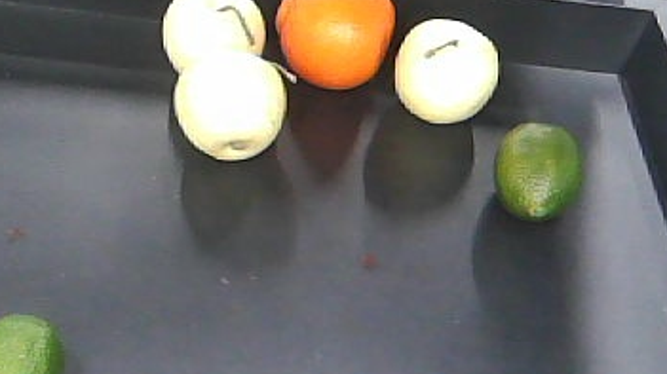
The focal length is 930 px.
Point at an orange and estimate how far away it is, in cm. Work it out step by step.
Location: (335, 29)
Opposite edges: (278, 30), (394, 30)
Apparent size = 394 - 278 = 116 px
True size ≈ 9.1 cm
Distance = focal length * true size / apparent size = 930 * 9.1 / 116 = 73.0 cm
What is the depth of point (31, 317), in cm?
54.1
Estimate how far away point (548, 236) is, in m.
0.687
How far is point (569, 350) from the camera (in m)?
0.615
